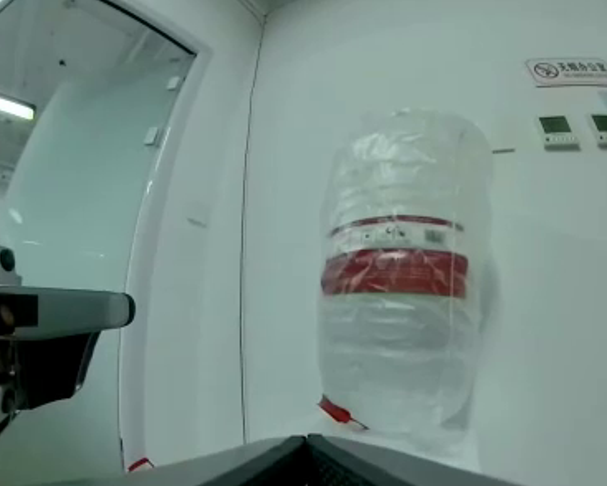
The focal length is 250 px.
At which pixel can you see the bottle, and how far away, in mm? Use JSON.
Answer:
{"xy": [404, 288], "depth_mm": 283}

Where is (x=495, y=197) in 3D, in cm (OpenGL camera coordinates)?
(41.2, 11.9, -47.7)

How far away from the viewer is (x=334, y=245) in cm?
37.1

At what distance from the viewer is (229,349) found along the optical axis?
0.766 metres

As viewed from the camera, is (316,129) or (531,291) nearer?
(531,291)

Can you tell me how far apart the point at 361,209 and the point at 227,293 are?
651 mm

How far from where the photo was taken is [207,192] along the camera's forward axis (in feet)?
3.520

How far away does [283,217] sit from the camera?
80.8 cm

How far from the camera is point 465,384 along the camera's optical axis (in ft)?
0.834

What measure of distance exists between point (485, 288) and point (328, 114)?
730 mm

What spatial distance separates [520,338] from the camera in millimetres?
356

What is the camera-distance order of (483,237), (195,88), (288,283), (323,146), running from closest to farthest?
(483,237) → (288,283) → (323,146) → (195,88)

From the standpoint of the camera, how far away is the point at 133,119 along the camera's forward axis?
1.016 metres

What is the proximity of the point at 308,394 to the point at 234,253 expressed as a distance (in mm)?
555

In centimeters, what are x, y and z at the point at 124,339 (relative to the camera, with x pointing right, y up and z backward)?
(-62.6, -30.2, -70.9)

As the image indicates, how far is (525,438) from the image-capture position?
10.62 inches

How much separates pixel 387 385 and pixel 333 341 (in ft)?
0.311

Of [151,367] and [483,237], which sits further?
[151,367]
